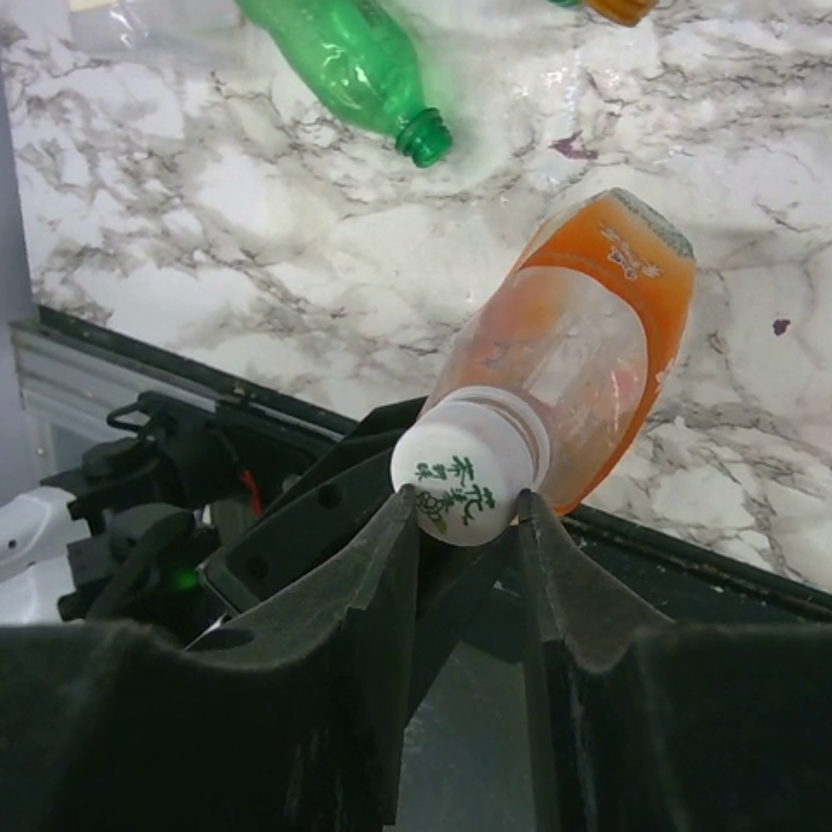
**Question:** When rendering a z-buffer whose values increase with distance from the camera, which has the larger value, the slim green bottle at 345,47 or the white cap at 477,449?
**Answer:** The slim green bottle

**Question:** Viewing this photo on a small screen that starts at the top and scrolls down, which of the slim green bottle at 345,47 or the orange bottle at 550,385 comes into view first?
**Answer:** The slim green bottle

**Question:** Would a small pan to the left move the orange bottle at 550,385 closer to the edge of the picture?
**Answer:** Yes

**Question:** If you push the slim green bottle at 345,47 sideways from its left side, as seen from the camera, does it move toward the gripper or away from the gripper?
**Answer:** Toward the gripper

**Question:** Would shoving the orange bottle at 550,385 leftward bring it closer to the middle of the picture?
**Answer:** Yes

